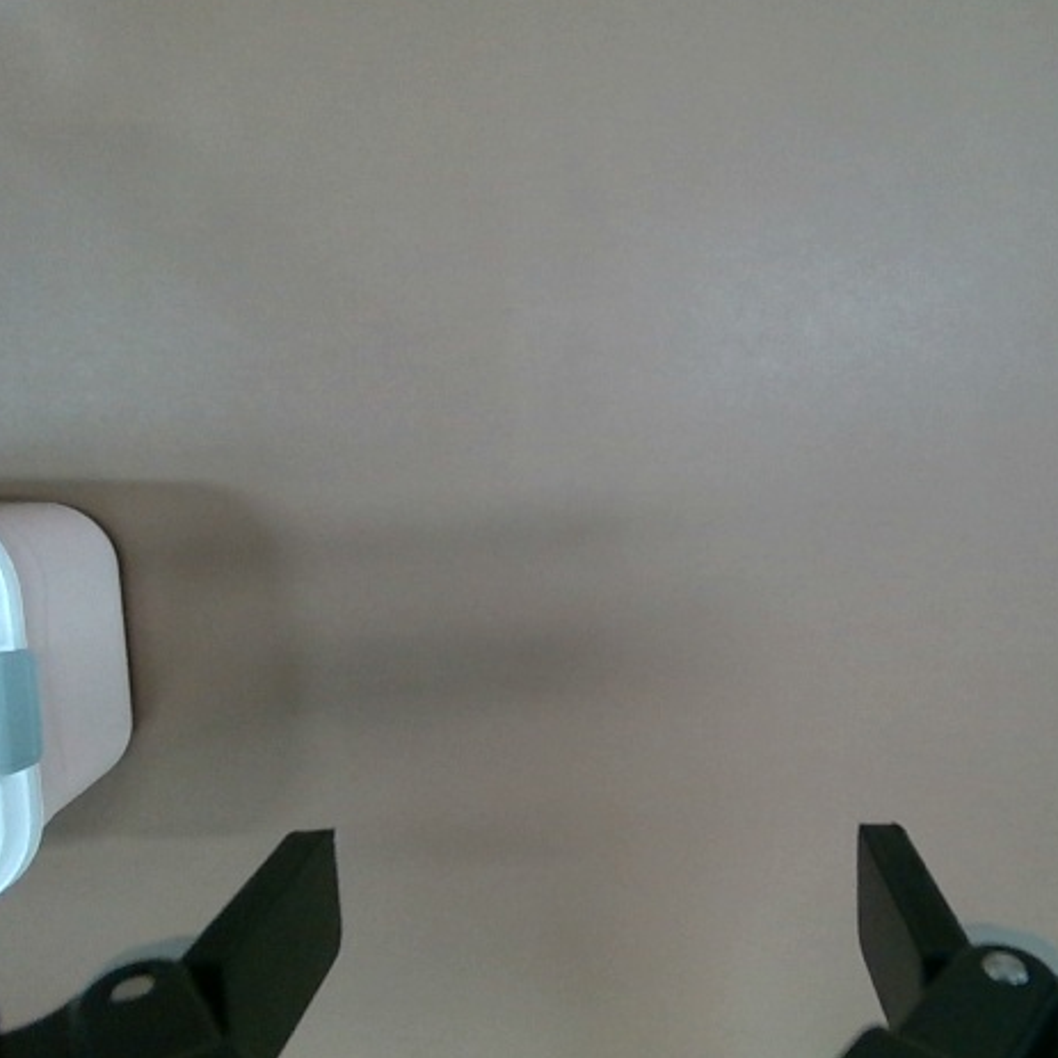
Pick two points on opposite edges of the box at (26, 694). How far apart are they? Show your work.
Actual size ≈ 21.0 cm
Edge pixels: (26, 503), (26, 867)
Apparent size = 867 − 503 = 364 px
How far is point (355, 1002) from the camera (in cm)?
64.4
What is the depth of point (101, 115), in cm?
56.1
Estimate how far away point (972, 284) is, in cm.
56.3
